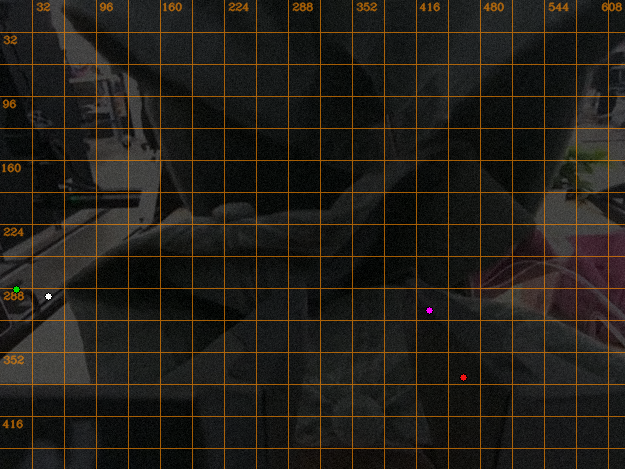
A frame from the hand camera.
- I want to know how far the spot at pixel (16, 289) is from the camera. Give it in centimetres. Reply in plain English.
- The distance between the lens and the spot at pixel (16, 289) is 44.7 cm.
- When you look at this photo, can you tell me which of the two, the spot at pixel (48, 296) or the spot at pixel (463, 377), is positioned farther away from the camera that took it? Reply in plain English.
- Between the spot at pixel (48, 296) and the spot at pixel (463, 377), the one lying at greater depth is the spot at pixel (48, 296).
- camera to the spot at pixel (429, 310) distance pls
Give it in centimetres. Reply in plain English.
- The spot at pixel (429, 310) is at a depth of 8.6 cm.
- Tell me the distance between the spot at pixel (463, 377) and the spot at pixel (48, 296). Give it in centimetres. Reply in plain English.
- The vector from the spot at pixel (463, 377) to the spot at pixel (48, 296) has a length of 54.9 cm.
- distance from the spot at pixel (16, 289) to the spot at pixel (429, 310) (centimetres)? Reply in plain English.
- Straight-line distance, the spot at pixel (16, 289) to the spot at pixel (429, 310): 49.7 cm.
